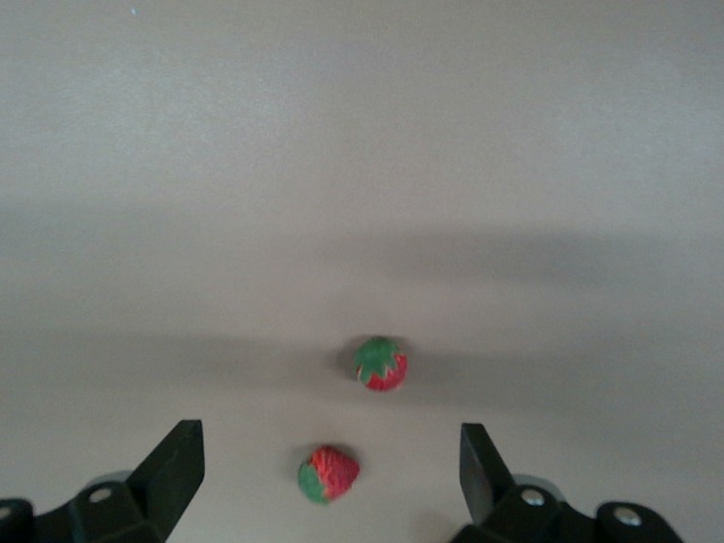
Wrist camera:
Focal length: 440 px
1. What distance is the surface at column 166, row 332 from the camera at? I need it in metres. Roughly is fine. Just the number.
0.26
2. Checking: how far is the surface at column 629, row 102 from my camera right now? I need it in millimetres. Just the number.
235
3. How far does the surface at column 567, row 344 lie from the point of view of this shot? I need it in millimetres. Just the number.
267
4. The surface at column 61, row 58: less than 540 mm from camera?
Yes.
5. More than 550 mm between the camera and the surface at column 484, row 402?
No.
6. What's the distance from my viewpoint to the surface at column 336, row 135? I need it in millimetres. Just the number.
238
